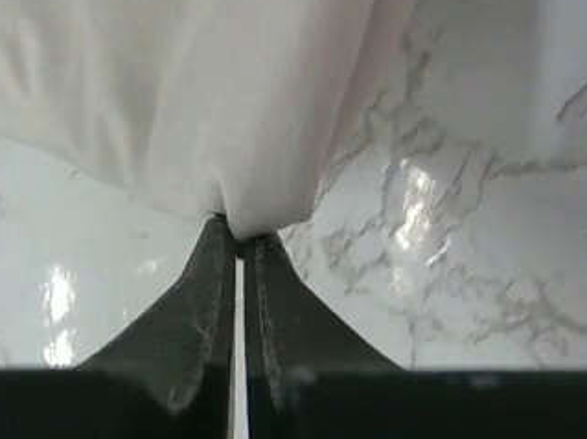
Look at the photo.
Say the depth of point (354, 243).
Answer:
Point (354, 243) sits about 19.3 cm away.
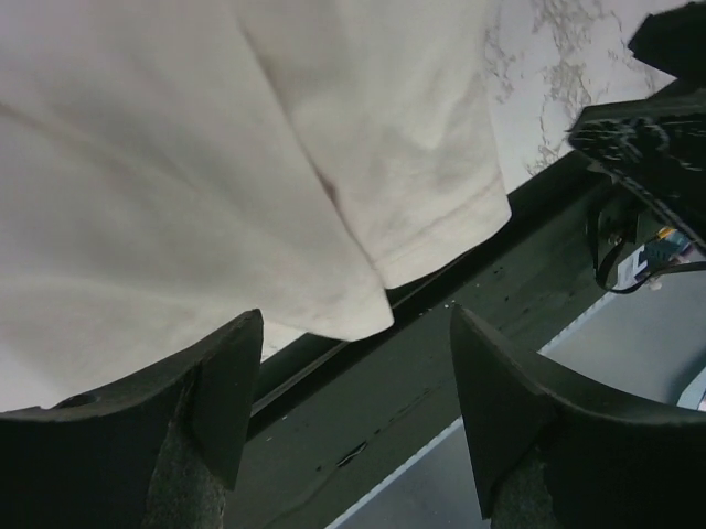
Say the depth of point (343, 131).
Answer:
Point (343, 131) sits about 19.0 cm away.
